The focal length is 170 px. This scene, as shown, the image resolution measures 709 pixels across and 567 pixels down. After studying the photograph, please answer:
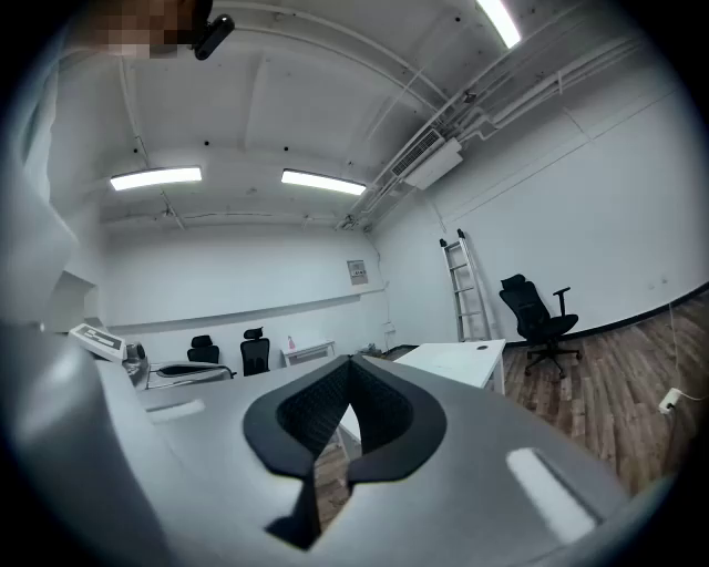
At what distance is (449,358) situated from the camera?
743mm

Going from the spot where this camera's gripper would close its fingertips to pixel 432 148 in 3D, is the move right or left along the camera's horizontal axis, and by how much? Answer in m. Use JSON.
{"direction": "right", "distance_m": 0.978}

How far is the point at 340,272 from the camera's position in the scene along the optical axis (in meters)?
3.150

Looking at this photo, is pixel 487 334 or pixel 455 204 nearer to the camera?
pixel 487 334

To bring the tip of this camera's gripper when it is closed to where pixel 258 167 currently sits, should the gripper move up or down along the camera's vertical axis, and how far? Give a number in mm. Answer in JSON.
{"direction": "up", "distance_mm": 1524}

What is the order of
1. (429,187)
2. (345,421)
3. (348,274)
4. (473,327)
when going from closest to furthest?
(345,421) → (473,327) → (429,187) → (348,274)

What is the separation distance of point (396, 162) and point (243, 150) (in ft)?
6.634

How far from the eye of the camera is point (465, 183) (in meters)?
1.953

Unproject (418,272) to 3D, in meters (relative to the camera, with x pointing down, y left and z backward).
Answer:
(-0.102, -1.134, -2.833)

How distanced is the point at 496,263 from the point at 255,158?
11.072 ft

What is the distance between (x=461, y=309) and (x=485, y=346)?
1810mm

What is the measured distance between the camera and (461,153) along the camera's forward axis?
187.7cm

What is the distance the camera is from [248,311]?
2270mm

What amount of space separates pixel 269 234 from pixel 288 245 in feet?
1.246

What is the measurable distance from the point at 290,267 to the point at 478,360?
106.72 inches

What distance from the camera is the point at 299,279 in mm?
2739

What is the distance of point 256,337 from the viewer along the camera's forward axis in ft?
6.489

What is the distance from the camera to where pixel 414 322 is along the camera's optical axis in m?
2.976

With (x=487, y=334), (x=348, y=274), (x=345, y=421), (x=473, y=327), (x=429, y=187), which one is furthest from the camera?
(x=348, y=274)

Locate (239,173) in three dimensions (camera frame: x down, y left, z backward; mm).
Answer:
(-1409, 1517, -1763)

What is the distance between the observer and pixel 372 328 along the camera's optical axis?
10.481 feet

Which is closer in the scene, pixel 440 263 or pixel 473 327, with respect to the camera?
pixel 473 327

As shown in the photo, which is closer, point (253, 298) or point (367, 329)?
point (253, 298)

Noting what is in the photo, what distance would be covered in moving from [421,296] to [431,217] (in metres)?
1.346

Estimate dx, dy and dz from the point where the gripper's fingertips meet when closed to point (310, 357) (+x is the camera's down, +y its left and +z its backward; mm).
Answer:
(1232, 695, -2447)

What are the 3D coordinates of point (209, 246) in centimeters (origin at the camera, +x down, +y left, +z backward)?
(-50.8, 225.1, -213.0)

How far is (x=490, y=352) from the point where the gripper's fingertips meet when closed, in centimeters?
86.8
